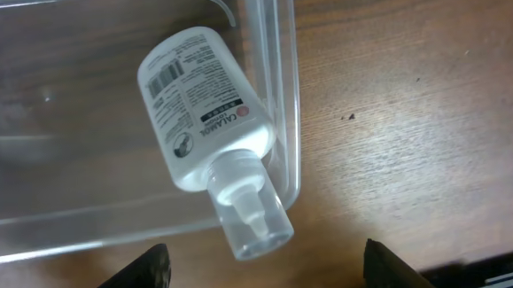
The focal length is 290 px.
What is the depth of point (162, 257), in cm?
8.9
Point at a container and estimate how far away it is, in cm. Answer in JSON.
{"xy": [76, 190], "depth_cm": 24.4}
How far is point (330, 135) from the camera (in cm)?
25.3
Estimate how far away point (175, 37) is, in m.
0.175
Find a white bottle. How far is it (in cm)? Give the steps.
Pixel: (212, 125)
Endpoints: (166, 164), (271, 123)
Size in the image = sqrt((271 - 166)^2 + (164 - 123)^2) = 113 px
Physical size ≈ 5.9 cm
Distance = focal length * physical size / size in the image = 290 * 5.9 / 113 = 15.1 cm
